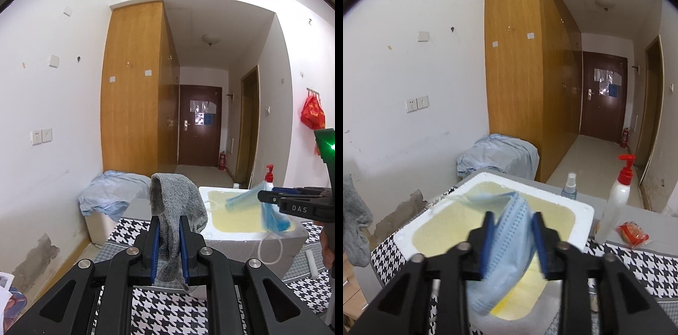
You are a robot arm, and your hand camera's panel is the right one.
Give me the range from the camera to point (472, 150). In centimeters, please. about 136 centimetres
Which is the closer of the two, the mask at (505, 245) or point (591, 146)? the mask at (505, 245)
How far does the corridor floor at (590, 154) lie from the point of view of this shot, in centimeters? about 247 centimetres
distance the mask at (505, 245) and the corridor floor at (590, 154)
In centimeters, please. about 277 centimetres
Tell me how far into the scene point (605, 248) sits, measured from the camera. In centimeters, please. about 26 centimetres
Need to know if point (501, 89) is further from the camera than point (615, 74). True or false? false
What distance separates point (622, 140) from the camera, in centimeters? about 275 centimetres
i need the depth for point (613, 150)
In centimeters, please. about 265 centimetres
